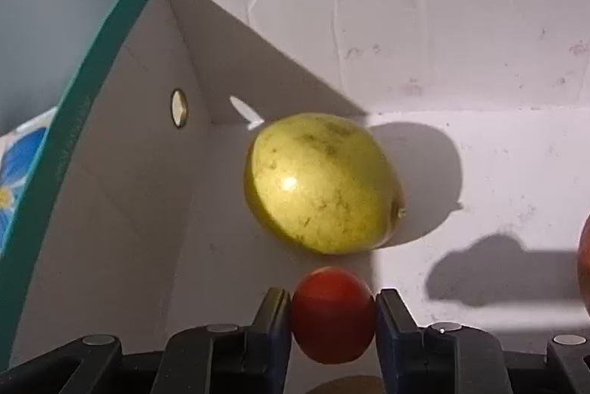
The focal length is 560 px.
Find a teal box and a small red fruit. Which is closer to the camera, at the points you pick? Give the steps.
Teal box: pixel (79, 152), depth ≈ 17.6 cm
Small red fruit: pixel (331, 314), depth ≈ 12.7 cm
Depths: 12.7 < 17.6
Closer: small red fruit
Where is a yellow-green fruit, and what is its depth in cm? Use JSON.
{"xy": [320, 193], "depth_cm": 21.2}
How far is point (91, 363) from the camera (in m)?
0.083
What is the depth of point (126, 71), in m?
0.212
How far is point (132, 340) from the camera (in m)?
0.202
